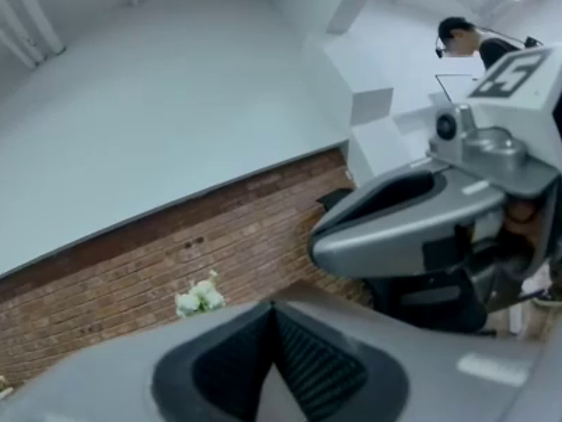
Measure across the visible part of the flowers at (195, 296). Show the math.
True span ≈ 14.0 cm
Endpoints: (175, 303), (218, 288)
Span in the image = √((218 − 175)² + (303 − 288)²) = 46 px
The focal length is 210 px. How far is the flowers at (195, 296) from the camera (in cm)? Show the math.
Depth = focal length × true span ÷ span in the image = 210 × 14.0 ÷ 46 = 63.9 cm
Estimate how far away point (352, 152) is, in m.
1.309
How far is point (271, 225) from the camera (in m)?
1.219
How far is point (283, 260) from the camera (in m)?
1.196
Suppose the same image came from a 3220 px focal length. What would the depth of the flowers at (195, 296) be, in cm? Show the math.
Depth = focal length × true span ÷ span in the image = 3220 × 14.0 ÷ 46 = 980.0 cm
